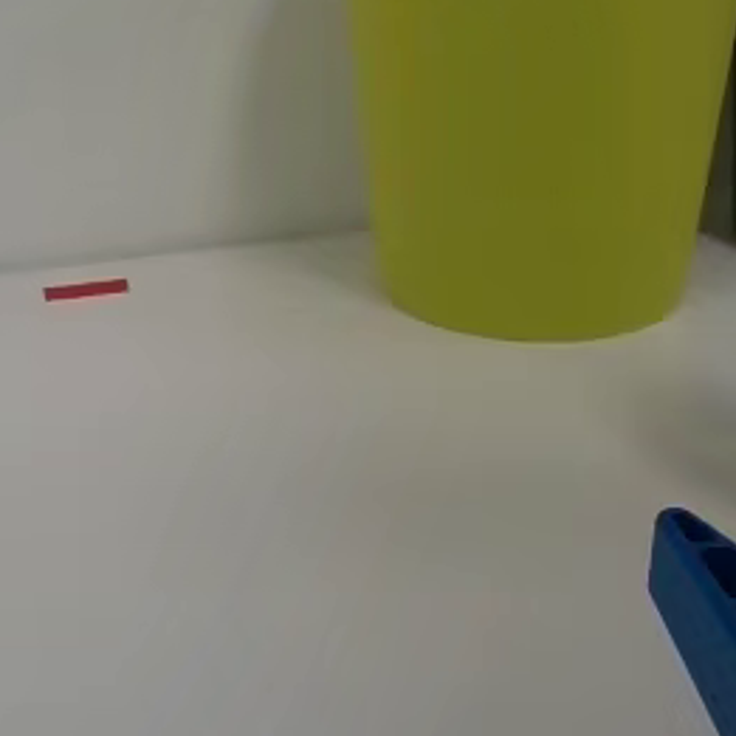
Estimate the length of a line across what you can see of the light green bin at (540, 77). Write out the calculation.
True span ≈ 16.3 cm
Edges: (359, 91), (723, 76)
Span in pixels = √((723 - 359)² + (91 - 76)²) = 364 px
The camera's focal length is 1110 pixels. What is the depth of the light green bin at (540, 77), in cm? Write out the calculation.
Depth = focal length · true span / span in pixels = 1110 · 16.3 / 364 = 49.7 cm
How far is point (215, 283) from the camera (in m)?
0.606
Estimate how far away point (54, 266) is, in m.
0.642
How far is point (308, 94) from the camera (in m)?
0.638
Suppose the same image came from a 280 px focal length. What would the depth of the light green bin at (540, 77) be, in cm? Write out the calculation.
Depth = focal length · true span / span in pixels = 280 · 16.3 / 364 = 12.5 cm
